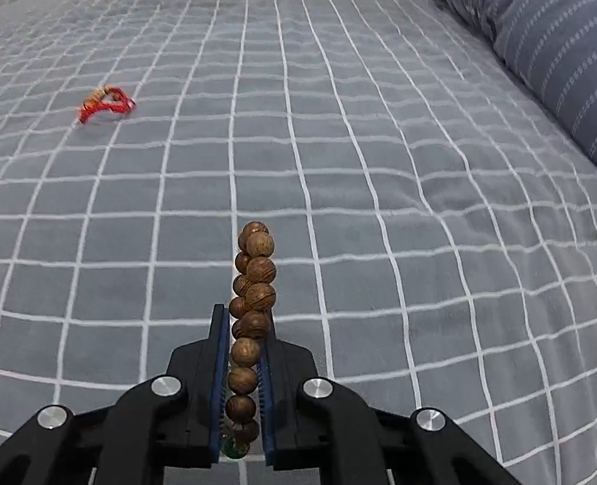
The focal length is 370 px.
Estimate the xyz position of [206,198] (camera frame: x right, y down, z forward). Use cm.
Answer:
(-6.2, -3.0, 24.2)

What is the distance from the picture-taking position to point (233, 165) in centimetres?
26.3

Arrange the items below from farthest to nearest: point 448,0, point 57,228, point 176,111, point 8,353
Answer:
1. point 448,0
2. point 176,111
3. point 57,228
4. point 8,353

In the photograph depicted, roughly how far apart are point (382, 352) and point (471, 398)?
6.6 cm

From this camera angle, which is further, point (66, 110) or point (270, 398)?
point (66, 110)

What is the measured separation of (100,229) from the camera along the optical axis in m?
0.21

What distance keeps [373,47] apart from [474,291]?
36.8 centimetres

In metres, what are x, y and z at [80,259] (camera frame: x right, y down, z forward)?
(-0.136, 0.012, 0.201)

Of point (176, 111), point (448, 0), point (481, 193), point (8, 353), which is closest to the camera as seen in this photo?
point (8, 353)

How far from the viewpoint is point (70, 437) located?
5.2 centimetres

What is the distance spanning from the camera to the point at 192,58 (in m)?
0.37

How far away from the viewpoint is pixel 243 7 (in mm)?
502

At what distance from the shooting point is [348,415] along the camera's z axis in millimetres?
66

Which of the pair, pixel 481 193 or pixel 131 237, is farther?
pixel 481 193

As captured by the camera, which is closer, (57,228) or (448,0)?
(57,228)

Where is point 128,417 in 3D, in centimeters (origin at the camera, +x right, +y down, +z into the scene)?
(-3.1, 3.4, 5.8)

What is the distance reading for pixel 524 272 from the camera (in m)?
0.24

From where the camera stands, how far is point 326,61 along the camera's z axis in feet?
1.29

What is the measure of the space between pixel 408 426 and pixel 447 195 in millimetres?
240

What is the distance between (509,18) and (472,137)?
11.96 inches

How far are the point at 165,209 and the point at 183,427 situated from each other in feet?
0.63

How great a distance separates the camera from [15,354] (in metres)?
0.16

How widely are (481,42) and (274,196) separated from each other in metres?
0.58
